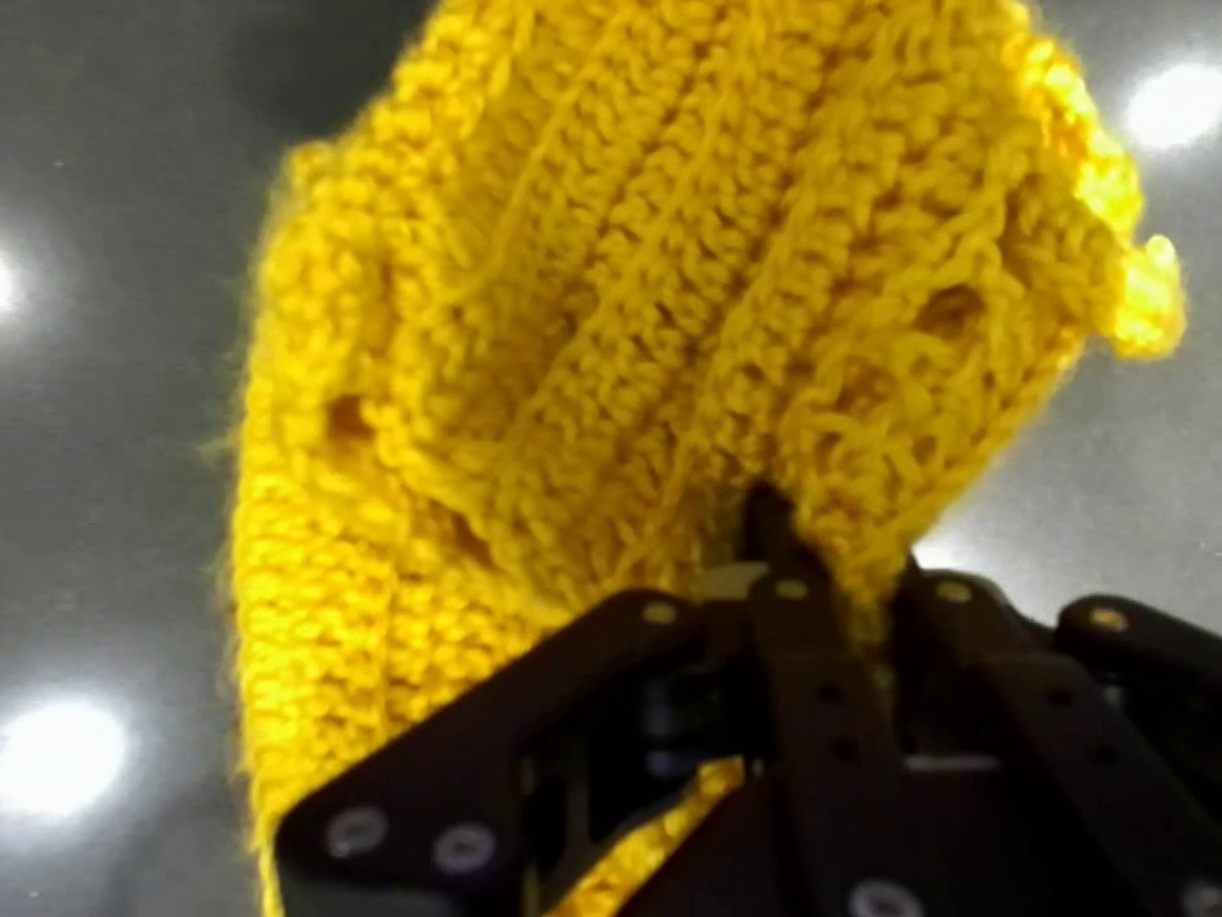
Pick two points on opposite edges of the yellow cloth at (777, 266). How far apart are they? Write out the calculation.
Physical span ≈ 15.3 cm
Edges: (235, 513), (1097, 121)
Span in pixels = √((1097 - 235)² + (513 - 121)²) = 947 px
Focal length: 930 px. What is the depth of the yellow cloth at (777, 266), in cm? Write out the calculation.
Distance from the camera = focal length · physical span / span in pixels = 930 · 15.3 / 947 = 15.0 cm
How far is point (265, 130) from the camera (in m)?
0.19
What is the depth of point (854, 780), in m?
0.08
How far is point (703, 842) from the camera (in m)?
0.09
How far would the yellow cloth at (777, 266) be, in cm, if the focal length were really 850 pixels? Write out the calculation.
Distance from the camera = focal length · physical span / span in pixels = 850 · 15.3 / 947 = 13.7 cm
